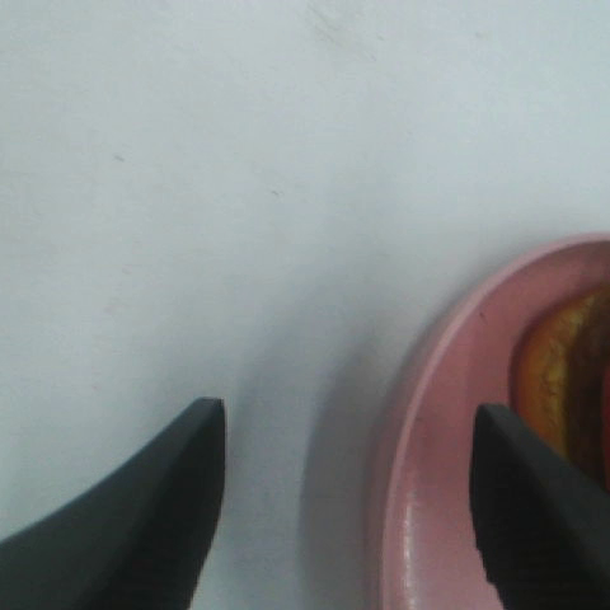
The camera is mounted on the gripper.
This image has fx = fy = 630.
the move, not forward, that aims the claw at the pink plate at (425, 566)? A rough figure will do. Answer in a sentence. The alignment correction needed for the pink plate in the gripper frame is 2 centimeters right and 7 centimeters down.
how far do I still have to push forward to be even with the pink plate
A rough figure will do. Answer in a sentence. Moving straight along its axis, the tool tip reaches the level of the pink plate after 4 centimeters.
